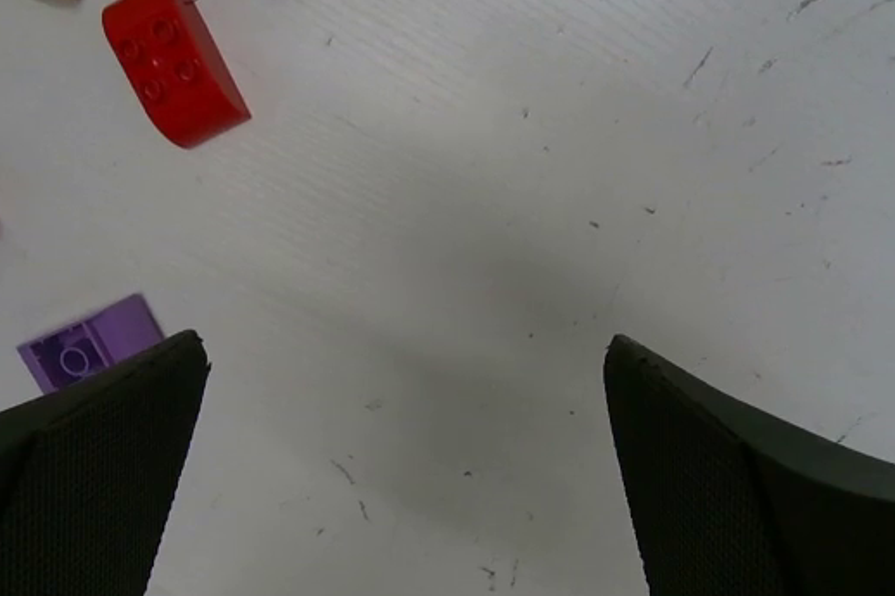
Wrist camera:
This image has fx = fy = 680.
Query: Quick check: is the red lego at x=156, y=28 on the right side of the gripper?
Result: Nope
Query: Image-space vertical direction needed to move the red lego at x=156, y=28 onto the purple lego at x=78, y=349: up or down?
Result: Down
Query: How should the gripper move sideways to get away from the purple lego at x=78, y=349: to the left or to the right?
Result: Right
Query: Does pushing the gripper 6 inches ahead make its fingertips undershoot the purple lego at x=78, y=349?
Result: Nope
